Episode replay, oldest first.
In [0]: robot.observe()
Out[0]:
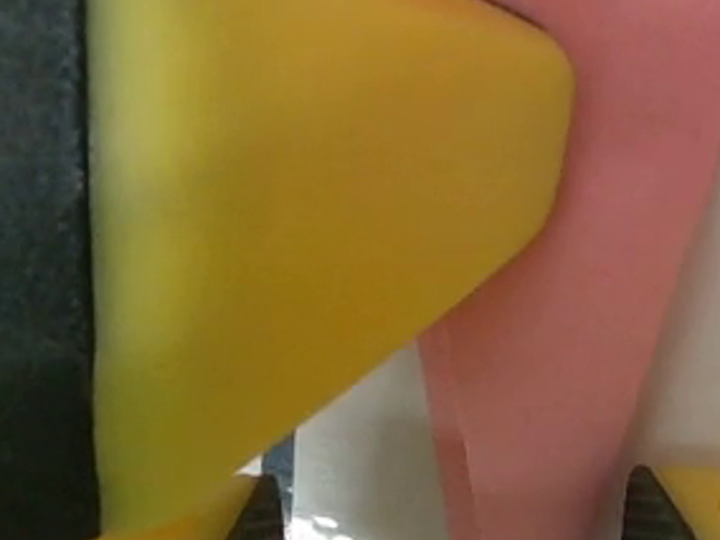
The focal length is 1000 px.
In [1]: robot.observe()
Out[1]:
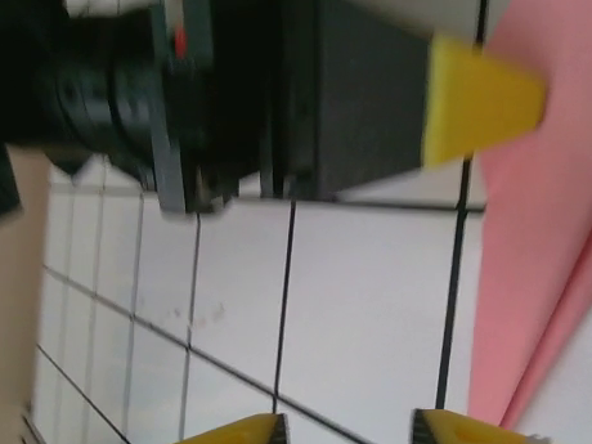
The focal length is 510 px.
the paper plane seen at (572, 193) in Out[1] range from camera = 13.8 centimetres
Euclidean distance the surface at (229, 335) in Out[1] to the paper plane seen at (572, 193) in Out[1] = 21.1 centimetres
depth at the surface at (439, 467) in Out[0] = 10.2 centimetres
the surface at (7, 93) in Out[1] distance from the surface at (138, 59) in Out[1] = 5.8 centimetres
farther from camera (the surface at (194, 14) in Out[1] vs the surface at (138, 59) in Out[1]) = The surface at (138, 59) in Out[1]
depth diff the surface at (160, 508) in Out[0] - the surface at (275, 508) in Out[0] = -3.7 centimetres
